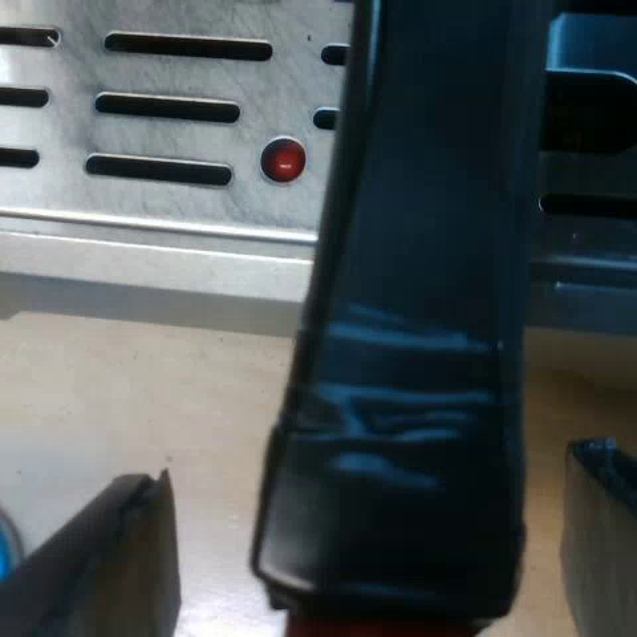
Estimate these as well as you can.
To crop this photo so the small red float button @ <282, 159> is cut out but the dark handle stays in, which side should be trimmed: left or right?
Answer:
Left.
If a cord tied at the lens exactly reached the dark handle, would it be too short for the small red float button @ <282, 159>?
Answer:
Yes.
Moving leftward in the image from the dark handle, is the gripper heading away from or toward the small red float button @ <282, 159>?
Answer:
Toward.
A shout from the camera bounces off each object. Which of the small red float button @ <282, 159> or the dark handle sends its echo back slower?
Answer:
The small red float button.
